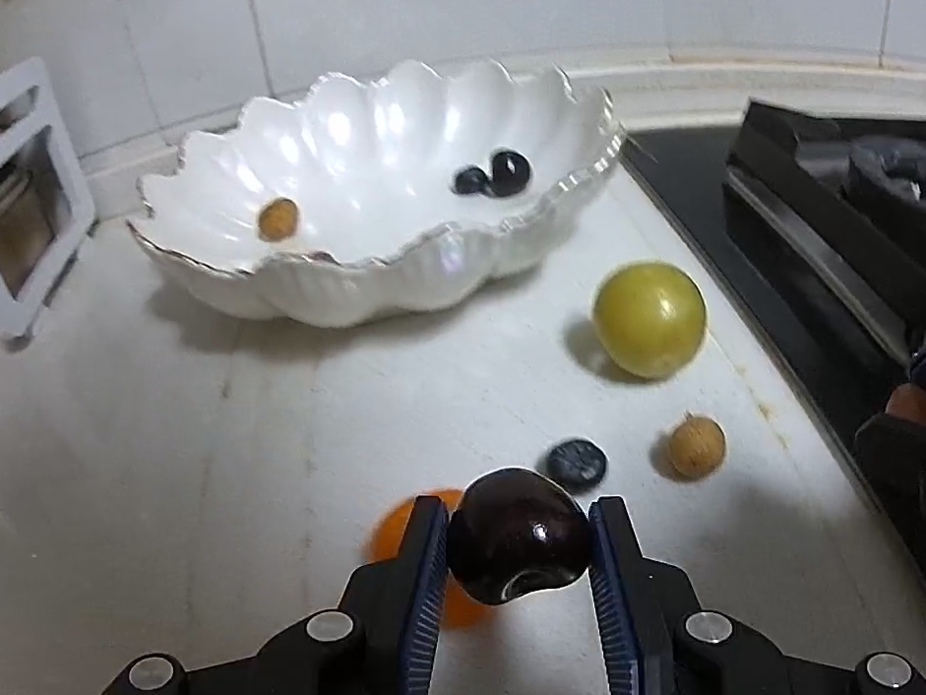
Prompt: Would a depth camera at this viewpoint give the cherry at column 521, row 536 a greater depth reading than the blueberry?
Response: No.

Prompt: Suppose a radar at the camera lens pinged once. Would the echo off the cherry at column 521, row 536 arrive after the echo off the green plum?
Response: No.

Prompt: With x counting up from the image's left edge, would assigning the cherry at column 521, row 536's x to the tan longan by mistake give an x that is too small or too large?
Response: Too small.

Prompt: In the camera image, which way should you move to go from the tan longan toward the cherry at column 521, row 536, right or left?
Response: Left.

Prompt: Which side of the photo is the green plum on, left or right?
Response: Right.

Prompt: If the image is covered over from the bottom upward, is the blueberry hidden before the green plum?
Response: Yes.

